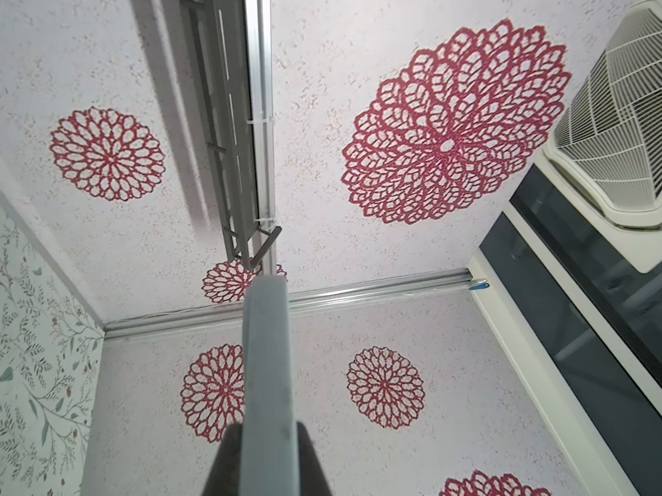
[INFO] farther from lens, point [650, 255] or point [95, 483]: Point [650, 255]
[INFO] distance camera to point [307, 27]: 46 centimeters
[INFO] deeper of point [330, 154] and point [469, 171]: Point [469, 171]
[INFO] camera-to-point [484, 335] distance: 95 centimeters
